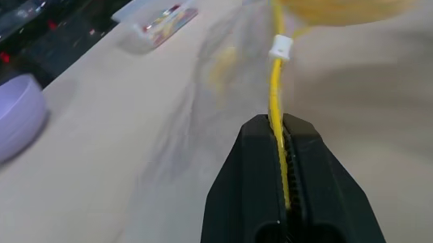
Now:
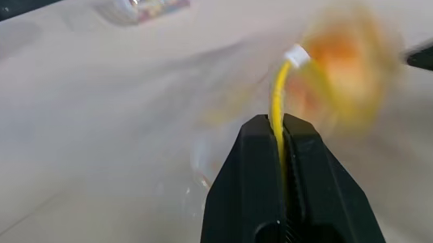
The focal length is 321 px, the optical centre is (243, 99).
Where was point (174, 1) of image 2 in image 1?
[182, 14]
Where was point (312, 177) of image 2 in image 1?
on the gripper
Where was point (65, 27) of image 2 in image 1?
[98, 72]
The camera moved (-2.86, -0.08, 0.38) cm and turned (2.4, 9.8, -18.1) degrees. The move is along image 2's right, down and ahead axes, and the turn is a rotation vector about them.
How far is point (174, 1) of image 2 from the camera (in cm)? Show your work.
In image 1: (182, 14)
Lens distortion: small
With the camera's turn undone = (182, 14) rotated by (-2.4, -9.8, 18.1) degrees = (154, 1)
Shift in x = 154 − 174 = -20 px
Pixels from centre = 154 − 243 = -89 px
Depth = (focal length × move right − pixels from centre × move ahead) ÷ shift = (321 × (-2.86) − (-89) × 0.38) ÷ (-20) = (-918.06 − (-33.82)) ÷ (-20) = -884.24 ÷ (-20) = 44.2 cm
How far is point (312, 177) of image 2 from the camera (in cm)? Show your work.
In image 1: it moves with the camera, so can't triangulate
Depth ≈ 6.6 cm
